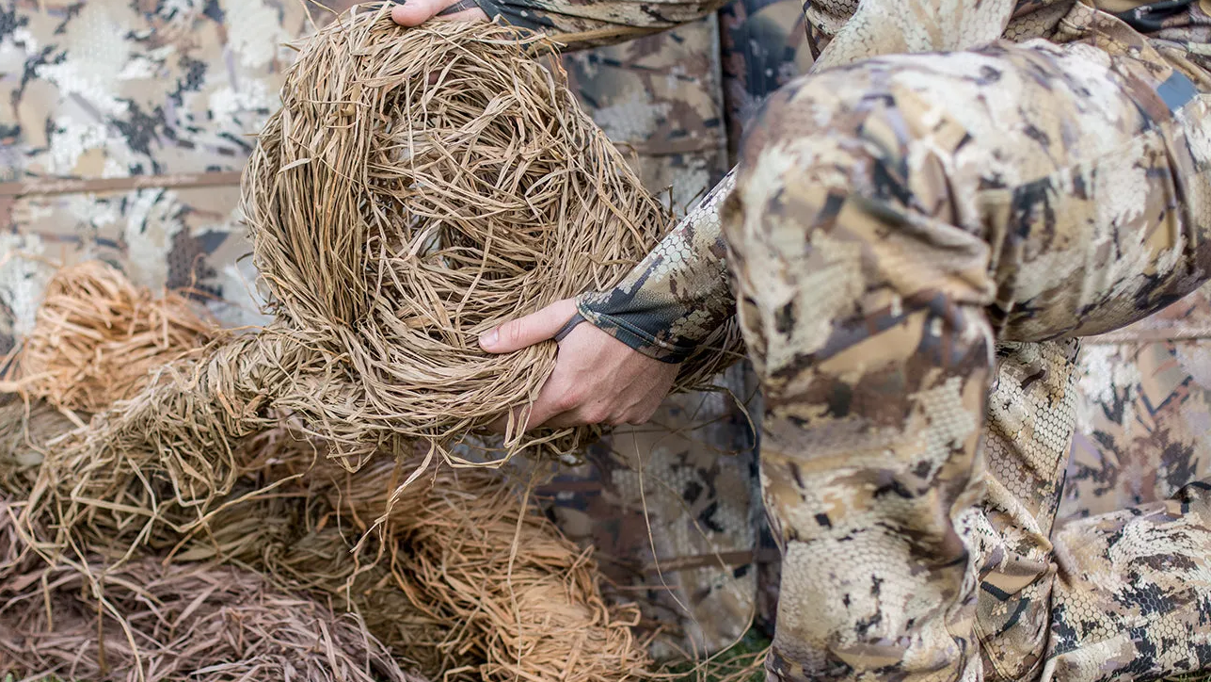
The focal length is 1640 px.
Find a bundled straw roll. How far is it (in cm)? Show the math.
Pixel: (428, 226)
Endpoints: (383, 447), (473, 27)
Apparent size = √((473 - 383)² + (447 - 27)²) = 430 px
True size ≈ 36.5 cm
Depth = focal length × true size / apparent size = 1640 × 36.5 / 430 = 139.2 cm
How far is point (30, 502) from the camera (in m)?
1.550
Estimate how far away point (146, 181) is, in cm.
168.8
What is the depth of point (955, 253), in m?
1.143
